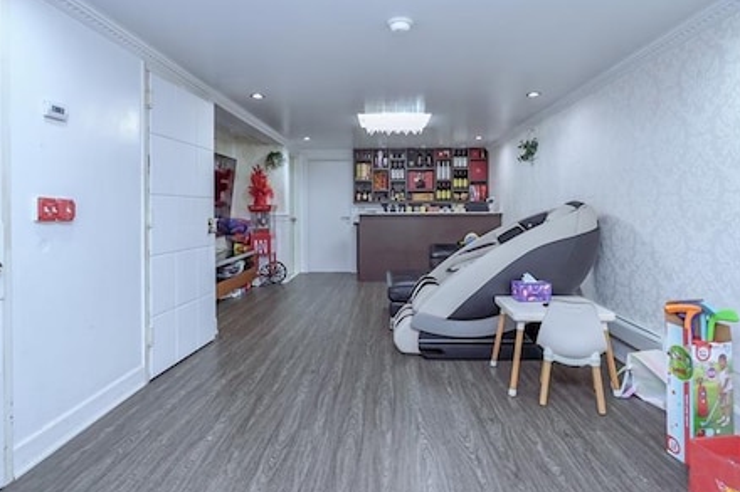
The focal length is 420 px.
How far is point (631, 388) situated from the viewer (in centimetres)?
279

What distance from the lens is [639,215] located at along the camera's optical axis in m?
3.18

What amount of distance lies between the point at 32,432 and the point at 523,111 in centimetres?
524

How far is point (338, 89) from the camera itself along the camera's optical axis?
12.7ft

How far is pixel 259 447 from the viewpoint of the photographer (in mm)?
2220

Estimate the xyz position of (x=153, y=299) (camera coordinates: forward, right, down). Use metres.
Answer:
(3.06, -1.58, 0.38)

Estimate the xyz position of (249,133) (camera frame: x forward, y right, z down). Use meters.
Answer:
(5.48, -1.62, -1.54)

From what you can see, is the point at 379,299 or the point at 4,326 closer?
the point at 4,326

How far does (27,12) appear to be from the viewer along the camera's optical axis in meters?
1.92

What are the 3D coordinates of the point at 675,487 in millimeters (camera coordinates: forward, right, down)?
(1908, 1324, 1039)

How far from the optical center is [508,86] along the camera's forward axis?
388cm

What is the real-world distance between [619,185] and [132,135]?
3.76m

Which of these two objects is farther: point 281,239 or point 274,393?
point 281,239

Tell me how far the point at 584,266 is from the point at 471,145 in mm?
4653

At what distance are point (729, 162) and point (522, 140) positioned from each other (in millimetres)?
3657

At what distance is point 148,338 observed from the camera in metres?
3.01

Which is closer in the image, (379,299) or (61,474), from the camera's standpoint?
(61,474)

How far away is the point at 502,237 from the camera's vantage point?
397cm

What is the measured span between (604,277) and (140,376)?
3.84 meters

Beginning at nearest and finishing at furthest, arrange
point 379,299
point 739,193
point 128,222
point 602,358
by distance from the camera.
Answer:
point 739,193, point 128,222, point 602,358, point 379,299

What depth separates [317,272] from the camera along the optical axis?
8224 millimetres

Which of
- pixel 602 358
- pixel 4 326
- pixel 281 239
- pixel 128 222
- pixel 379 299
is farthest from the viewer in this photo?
pixel 281 239

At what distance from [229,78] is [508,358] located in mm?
3340
